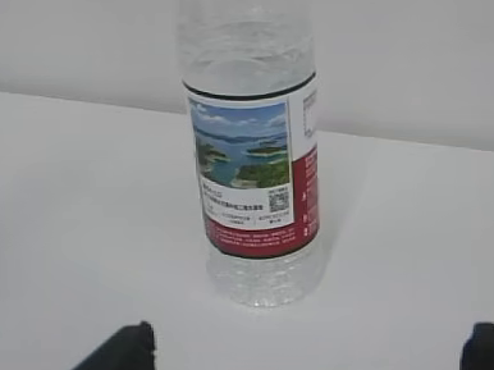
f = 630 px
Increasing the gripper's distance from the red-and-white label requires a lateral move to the right.
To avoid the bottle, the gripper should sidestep right.
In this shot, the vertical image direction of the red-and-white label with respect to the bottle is down.
